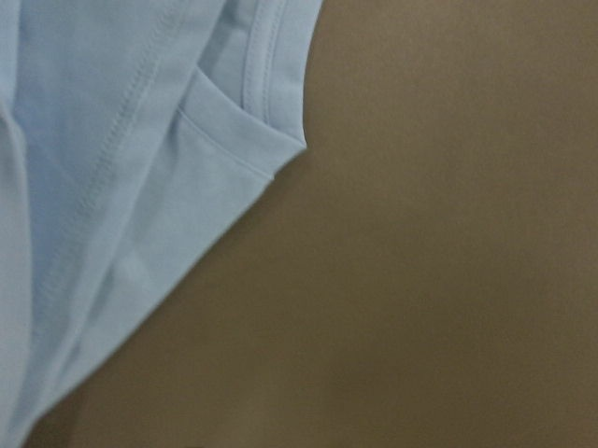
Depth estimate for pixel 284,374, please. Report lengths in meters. It's 0.183m away.
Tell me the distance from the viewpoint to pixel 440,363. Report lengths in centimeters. 19.7cm.
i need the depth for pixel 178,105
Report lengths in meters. Close to 0.170m.
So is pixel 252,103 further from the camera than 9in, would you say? No
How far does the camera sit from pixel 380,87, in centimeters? It's about 18.7cm away.
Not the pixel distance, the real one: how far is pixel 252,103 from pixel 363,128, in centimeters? Best guess: 4.9cm.
